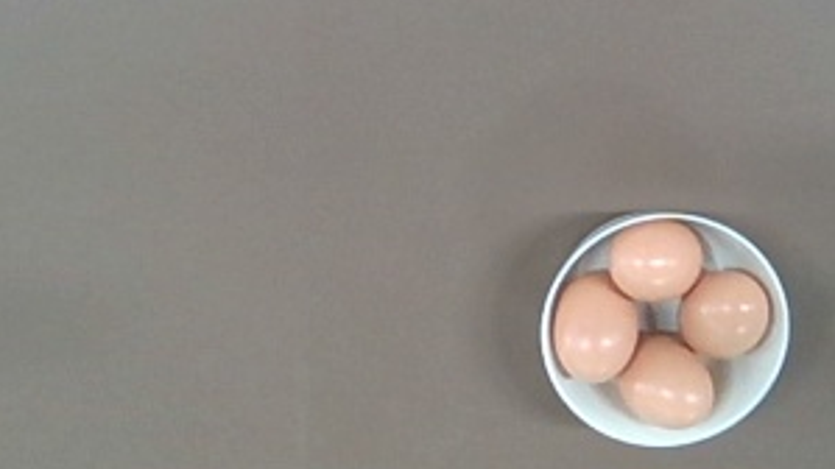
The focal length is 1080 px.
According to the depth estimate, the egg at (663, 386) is fifty-one centimetres from the camera.
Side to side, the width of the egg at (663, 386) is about four centimetres.
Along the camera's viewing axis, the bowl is fifty-three centimetres out.
